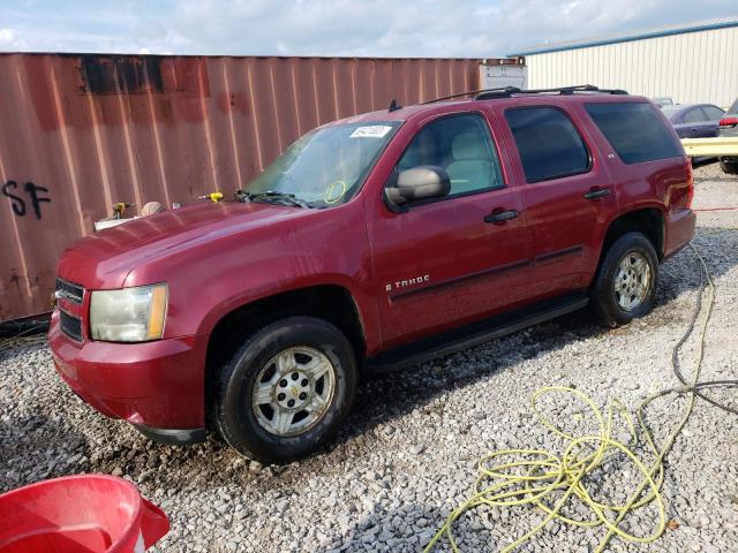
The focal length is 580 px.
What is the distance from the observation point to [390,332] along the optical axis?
3359 millimetres

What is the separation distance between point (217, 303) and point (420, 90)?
560 cm

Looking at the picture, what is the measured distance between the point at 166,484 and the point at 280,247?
139 cm

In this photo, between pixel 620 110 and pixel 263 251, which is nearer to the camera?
pixel 263 251

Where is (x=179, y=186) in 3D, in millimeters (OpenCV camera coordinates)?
(-2047, -977, 6211)

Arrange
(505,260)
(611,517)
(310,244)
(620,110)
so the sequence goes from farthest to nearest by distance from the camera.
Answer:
(620,110) > (505,260) > (310,244) > (611,517)

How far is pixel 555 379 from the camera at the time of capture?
151 inches

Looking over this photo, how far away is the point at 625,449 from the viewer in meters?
2.90

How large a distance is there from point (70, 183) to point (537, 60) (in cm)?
2757

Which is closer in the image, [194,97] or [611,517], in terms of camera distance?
[611,517]

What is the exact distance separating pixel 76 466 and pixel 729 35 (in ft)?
87.0

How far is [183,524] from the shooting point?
269 centimetres

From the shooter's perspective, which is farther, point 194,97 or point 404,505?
point 194,97

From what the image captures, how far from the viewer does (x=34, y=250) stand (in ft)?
18.4

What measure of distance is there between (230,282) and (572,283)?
2650 mm

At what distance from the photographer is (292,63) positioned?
6.55 m

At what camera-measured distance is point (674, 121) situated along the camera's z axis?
13828 mm

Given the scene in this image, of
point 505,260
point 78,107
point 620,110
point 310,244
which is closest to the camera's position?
point 310,244

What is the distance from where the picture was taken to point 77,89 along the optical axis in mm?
5609

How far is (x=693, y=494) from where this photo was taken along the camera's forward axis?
2615 millimetres

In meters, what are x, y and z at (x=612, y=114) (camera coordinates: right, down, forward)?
(1.95, -1.30, 4.61)

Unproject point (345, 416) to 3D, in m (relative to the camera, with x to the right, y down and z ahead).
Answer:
(-0.13, 0.79, 3.23)

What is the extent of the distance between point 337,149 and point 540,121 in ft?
4.99
